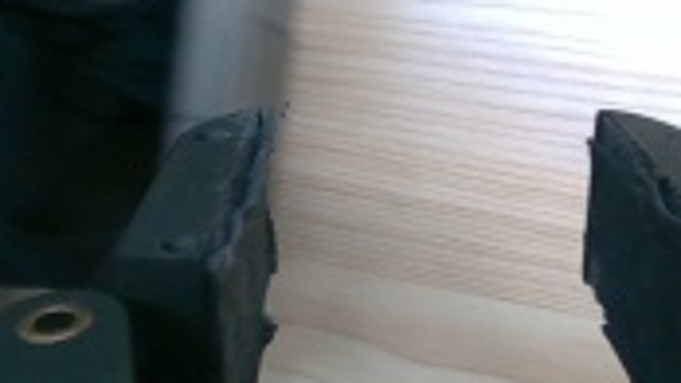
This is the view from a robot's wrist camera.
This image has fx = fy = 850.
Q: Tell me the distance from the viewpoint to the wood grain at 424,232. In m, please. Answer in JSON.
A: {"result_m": 0.213}
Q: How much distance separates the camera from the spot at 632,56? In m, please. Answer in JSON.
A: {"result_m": 0.200}
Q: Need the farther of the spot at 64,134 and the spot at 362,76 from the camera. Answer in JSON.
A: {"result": "spot at 362,76"}
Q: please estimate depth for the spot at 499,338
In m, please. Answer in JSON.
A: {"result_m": 0.211}
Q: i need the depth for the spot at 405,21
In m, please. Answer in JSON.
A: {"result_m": 0.211}
